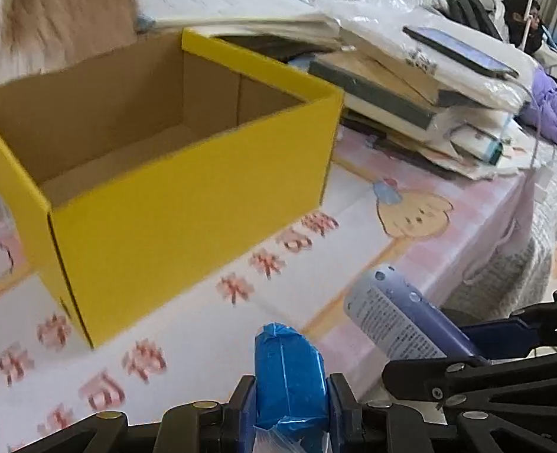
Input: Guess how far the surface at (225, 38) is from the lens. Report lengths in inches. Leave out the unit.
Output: 22.2
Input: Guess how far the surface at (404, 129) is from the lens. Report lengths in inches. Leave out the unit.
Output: 18.7
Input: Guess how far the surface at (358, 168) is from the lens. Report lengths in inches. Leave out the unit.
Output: 18.7
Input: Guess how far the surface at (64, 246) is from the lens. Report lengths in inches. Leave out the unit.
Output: 8.2
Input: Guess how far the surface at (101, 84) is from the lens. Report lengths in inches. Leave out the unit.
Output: 15.4
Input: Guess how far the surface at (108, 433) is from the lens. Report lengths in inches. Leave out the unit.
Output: 3.2
